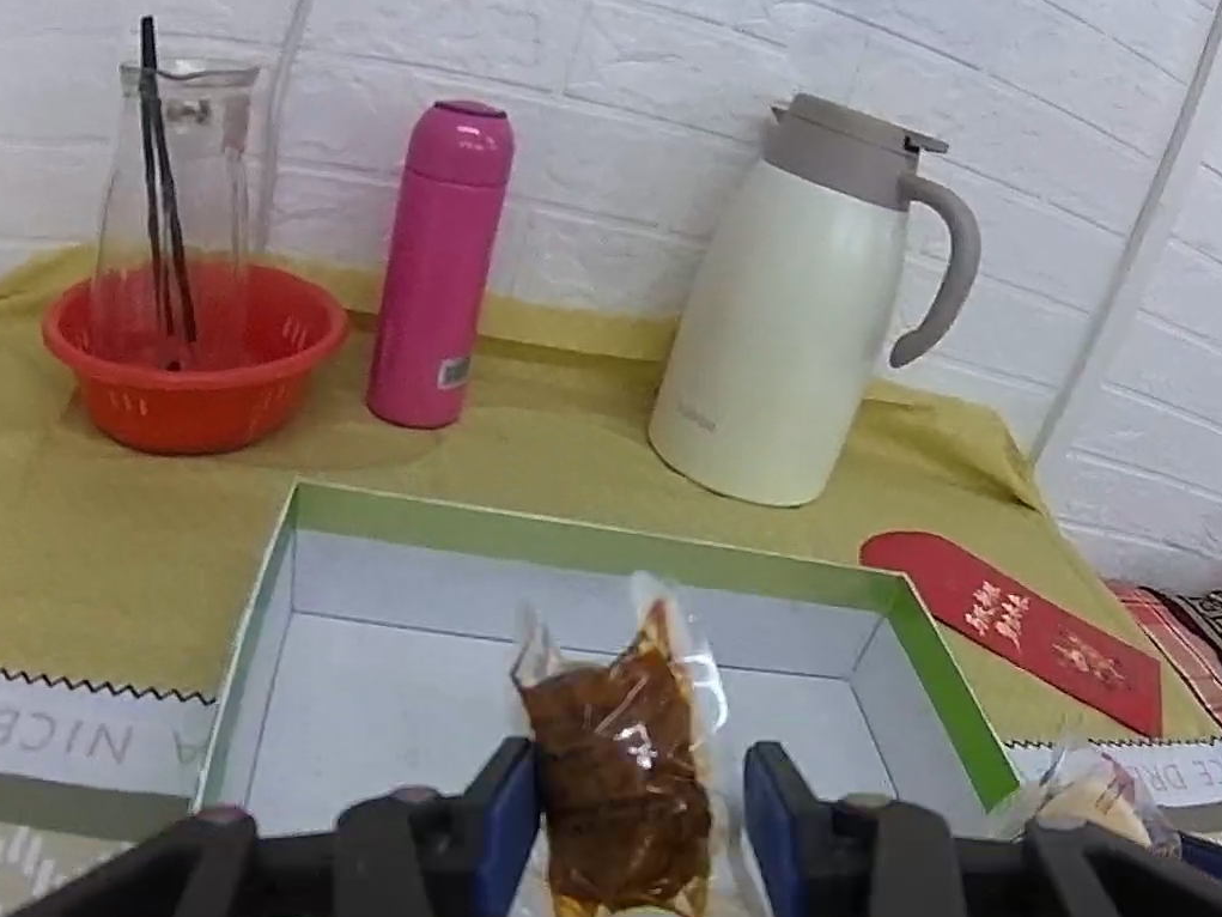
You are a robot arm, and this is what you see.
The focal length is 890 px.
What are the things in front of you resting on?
They are on a table covered with a yellowish-brown cloth, against a white brick-patterned wall.
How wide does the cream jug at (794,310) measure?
15 cm
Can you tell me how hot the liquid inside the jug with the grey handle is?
No, I can't tell by looking.
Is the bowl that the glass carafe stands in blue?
No, it's red.
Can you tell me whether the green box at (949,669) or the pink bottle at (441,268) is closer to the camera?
the green box
